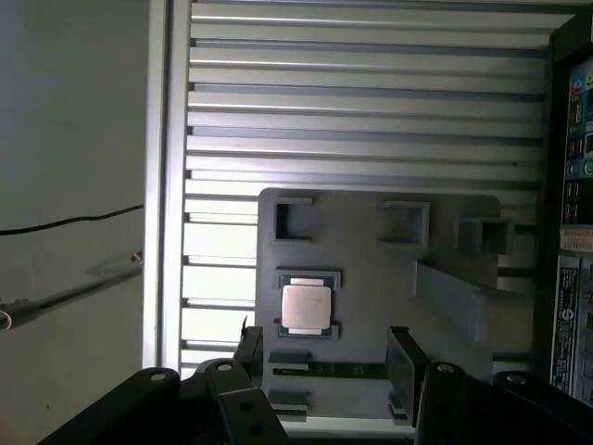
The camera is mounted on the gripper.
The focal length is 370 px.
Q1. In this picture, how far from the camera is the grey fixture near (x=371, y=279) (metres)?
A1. 0.33

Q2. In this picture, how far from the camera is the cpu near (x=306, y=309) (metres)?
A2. 0.32

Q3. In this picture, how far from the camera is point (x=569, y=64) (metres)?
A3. 0.30

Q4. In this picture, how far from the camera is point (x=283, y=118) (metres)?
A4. 0.33

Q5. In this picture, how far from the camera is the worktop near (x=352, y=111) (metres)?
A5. 0.33

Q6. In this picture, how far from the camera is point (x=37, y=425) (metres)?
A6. 1.22

